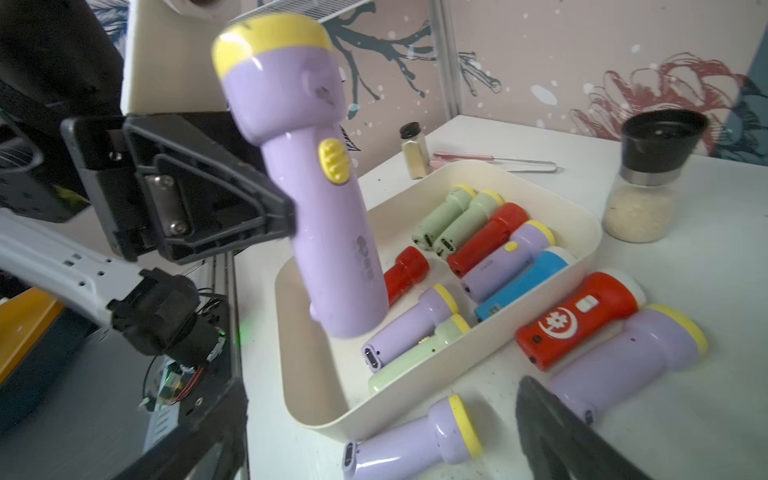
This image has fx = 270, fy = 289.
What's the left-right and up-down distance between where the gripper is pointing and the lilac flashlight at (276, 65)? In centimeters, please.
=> left 3.7 centimeters, then up 9.6 centimeters
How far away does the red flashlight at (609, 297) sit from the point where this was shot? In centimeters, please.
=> 25.5 centimeters
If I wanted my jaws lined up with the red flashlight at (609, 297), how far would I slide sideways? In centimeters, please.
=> right 21.4 centimeters
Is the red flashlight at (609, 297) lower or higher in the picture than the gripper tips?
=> higher
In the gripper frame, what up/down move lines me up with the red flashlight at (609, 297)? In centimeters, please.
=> down 7.3 centimeters
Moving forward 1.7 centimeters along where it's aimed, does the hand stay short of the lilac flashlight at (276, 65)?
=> yes
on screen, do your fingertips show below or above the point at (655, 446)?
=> above
